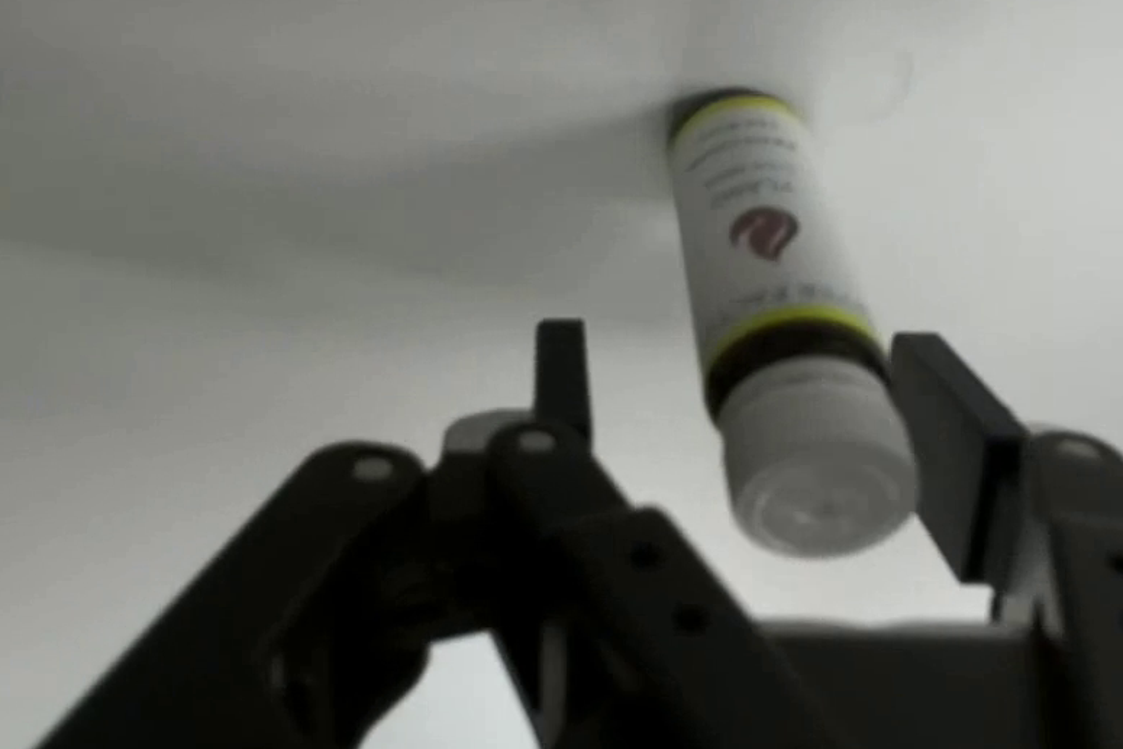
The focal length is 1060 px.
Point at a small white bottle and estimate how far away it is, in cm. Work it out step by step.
Location: (791, 352)
Edge pixels: (697, 344), (862, 302)
Apparent size = sqrt((862 - 697)^2 + (344 - 302)^2) = 170 px
Real size: about 2.0 cm
Depth = focal length * real size / apparent size = 1060 * 2.0 / 170 = 12.5 cm
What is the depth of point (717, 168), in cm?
15.4
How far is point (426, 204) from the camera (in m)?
0.188
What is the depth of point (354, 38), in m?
0.168
